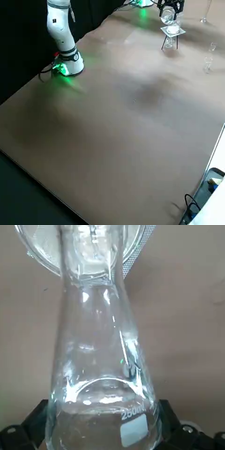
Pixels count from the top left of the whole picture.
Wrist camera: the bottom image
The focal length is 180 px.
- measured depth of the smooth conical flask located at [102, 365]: 269 mm
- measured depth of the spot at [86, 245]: 236 mm
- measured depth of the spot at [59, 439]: 134 mm
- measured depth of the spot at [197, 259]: 365 mm
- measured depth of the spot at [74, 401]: 181 mm
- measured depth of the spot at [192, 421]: 545 mm
